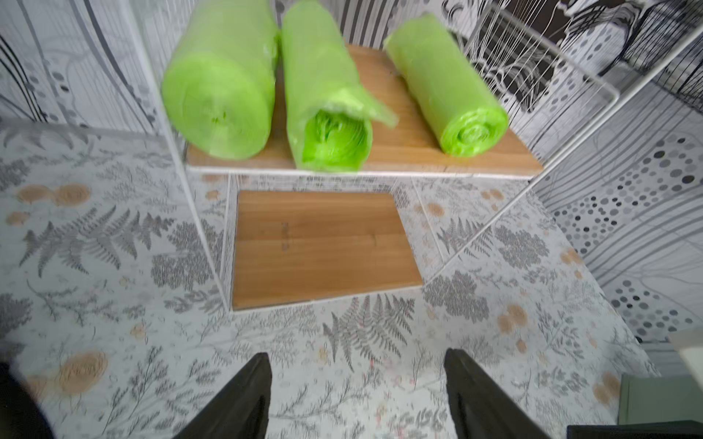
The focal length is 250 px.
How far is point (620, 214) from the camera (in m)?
0.571
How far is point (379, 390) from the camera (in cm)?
32.1
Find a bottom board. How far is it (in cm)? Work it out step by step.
Location: (320, 244)
Opposite edges: (235, 250), (404, 231)
Apparent span = √((404 - 235)² + (250 - 231)²) = 170 px
True span ≈ 28.4 cm
Distance from the camera = focal length · true span / apparent span = 250 · 28.4 / 170 = 41.8 cm
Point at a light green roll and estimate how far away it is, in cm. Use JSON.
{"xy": [465, 115], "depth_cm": 17.6}
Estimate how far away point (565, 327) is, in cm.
46.0
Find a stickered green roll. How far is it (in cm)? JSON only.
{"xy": [333, 108], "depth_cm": 12.0}
